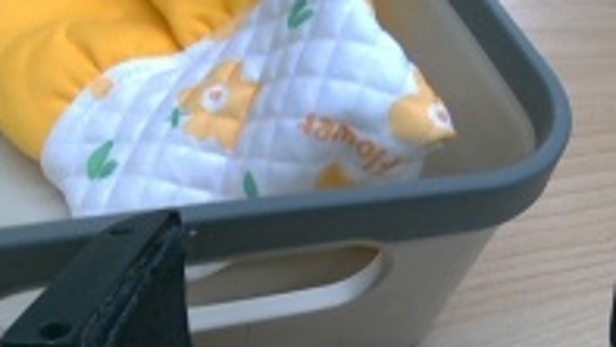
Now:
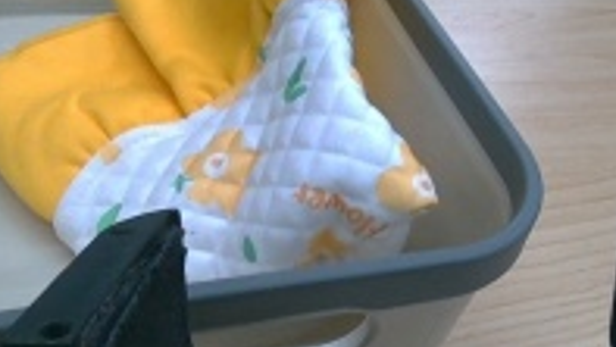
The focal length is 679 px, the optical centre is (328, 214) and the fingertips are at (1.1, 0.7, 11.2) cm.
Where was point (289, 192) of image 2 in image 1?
[293, 123]
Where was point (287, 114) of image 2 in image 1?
[292, 41]
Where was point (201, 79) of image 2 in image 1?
[199, 10]
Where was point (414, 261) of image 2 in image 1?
[434, 186]
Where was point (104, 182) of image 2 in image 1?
[95, 118]
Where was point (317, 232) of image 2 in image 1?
[324, 167]
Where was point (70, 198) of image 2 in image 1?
[58, 135]
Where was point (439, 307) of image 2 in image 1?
[458, 243]
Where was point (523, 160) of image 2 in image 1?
[549, 86]
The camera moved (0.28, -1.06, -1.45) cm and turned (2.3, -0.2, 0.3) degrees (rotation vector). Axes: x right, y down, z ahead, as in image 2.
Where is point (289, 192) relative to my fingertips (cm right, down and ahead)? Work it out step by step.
Match in image 1: (293, 123)
Lens distortion: small
Corrected for the turn = (293, 123) rotated by (-2.3, 0.2, -0.3) degrees = (295, 151)
Disparity in y = 151 − 192 = -41 px
Pixels from centre = 151 − 214 = -63 px
Depth = (focal length × move down − pixels from centre × move ahead) / disparity = (679 × (-1.06) − (-63) × (-1.45)) / (-41) = (-719.74 − 91.35) / (-41) = -811.09 / (-41) = 19.8 cm
Right of the camera = (x − centre x) × depth / focal length = (289 − 328) × 19.8 / 679 = -1.1 cm
Down from the camera = (y − centre y) × depth / focal length = (192 − 214) × 19.8 / 679 = -0.6 cm
From the fingertips = (right, down, depth) − fingertips = (-1.1, -0.6, 19.8) − (1.1, 0.7, 11.2) = (-2.2, -1.3, 8.6) cm
Would closing now pinch that exact spot? no
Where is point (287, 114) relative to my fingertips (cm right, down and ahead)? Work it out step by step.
Match in image 1: (292, 41)
Lens distortion: small
Corrected for the turn = (292, 41) rotated by (-2.3, 0.2, -0.3) degrees = (294, 70)
Disparity in y = 70 − 114 = -44 px
Pixels from centre = 70 − 214 = -144 px
Depth = (focal length × move down − pixels from centre × move ahead) / disparity = (679 × (-1.06) − (-144) × (-1.45)) / (-44) = (-719.74 − 208.8) / (-44) = -928.54 / (-44) = 21.1 cm
Right of the camera = (x − centre x) × depth / focal length = (287 − 328) × 21.1 / 679 = -1.3 cm
Down from the camera = (y − centre y) × depth / focal length = (114 − 214) × 21.1 / 679 = -3.1 cm
From the fingertips = (right, down, depth) − fingertips = (-1.3, -3.1, 21.1) − (1.1, 0.7, 11.2) = (-2.4, -3.8, 9.9) cm
Would closing now pinch that exact spot? no
